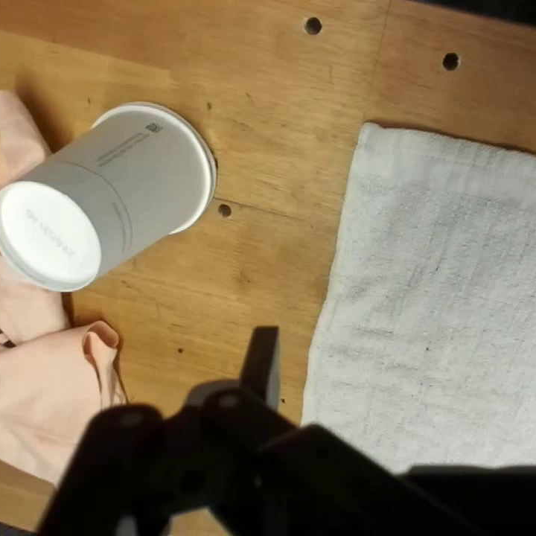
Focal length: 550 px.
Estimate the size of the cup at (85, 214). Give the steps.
Actual size ≈ 13.9 cm
Opposite edges: (13, 268), (197, 132)
Size in pixels = √((197 − 13)² + (268 − 132)²) = 229 px
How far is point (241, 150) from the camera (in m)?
0.366
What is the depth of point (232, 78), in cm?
34.4
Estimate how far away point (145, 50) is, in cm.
34.8
